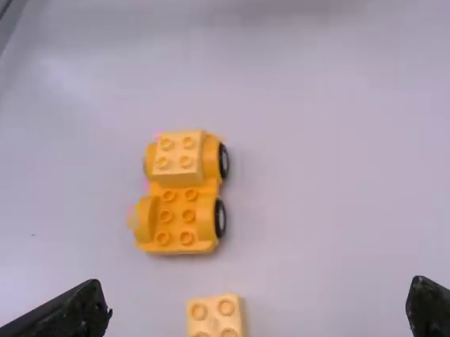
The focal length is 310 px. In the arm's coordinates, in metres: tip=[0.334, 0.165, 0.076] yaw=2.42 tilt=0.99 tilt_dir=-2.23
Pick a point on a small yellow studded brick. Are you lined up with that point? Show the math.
Small yellow studded brick: at (217, 328)
Where the gripper would land, going straight down: (273, 332)
Offset right in the image ~ -0.031 m
Offset up in the image ~ 0.001 m
Image right, in the arm's axes = (cos(yaw), sin(yaw)) = (cos(2.42), sin(2.42)) = (-0.751, 0.661)
Image up, in the arm's axes = (-sin(yaw), cos(yaw)) = (-0.661, -0.751)
Move = offset right * image right + offset up * image up = -0.031 * (-0.751, 0.661) + 0.001 * (-0.661, -0.751) = (0.023, -0.021) m
Goal = tip + move = (0.334, 0.165) + (0.023, -0.021) = (0.357, 0.144) m
Length of the move = sqrt(0.023**2 + (-0.021)**2) = 0.031 m
Lined up (within 0.02 m)? 0.031 >= 0.02, so no
